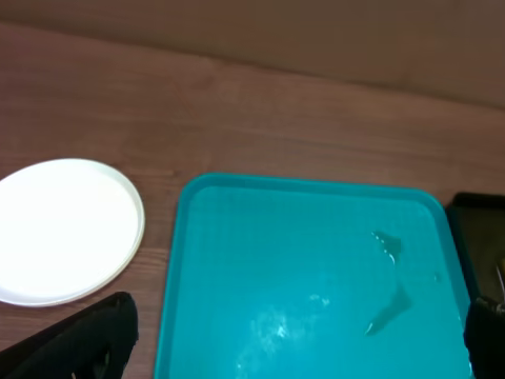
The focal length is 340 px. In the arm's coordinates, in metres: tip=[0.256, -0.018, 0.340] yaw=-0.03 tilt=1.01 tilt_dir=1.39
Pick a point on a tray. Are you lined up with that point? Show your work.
Tray: pixel (278, 253)
Going straight down, the gripper lands at: (227, 372)
Error right in the picture: about 0.052 m
Error up in the picture: about 0.147 m
Picture right, in the arm's axes = (cos(yaw), sin(yaw)) = (cos(-0.03), sin(-0.03)) = (1.000, -0.030)
Picture up, in the arm's axes = (-sin(yaw), cos(yaw)) = (0.030, 1.000)
Move = error right * picture right + error up * picture up = 0.052 * (1.000, -0.030) + 0.147 * (0.030, 1.000) = (0.056, 0.145) m
Goal = tip + move = (0.256, -0.018) + (0.056, 0.145) = (0.312, 0.127) m
Length of the move = sqrt(0.056^2 + 0.145^2) = 0.155 m
Lined up (within 0.02 m)? 0.155 >= 0.02, so no
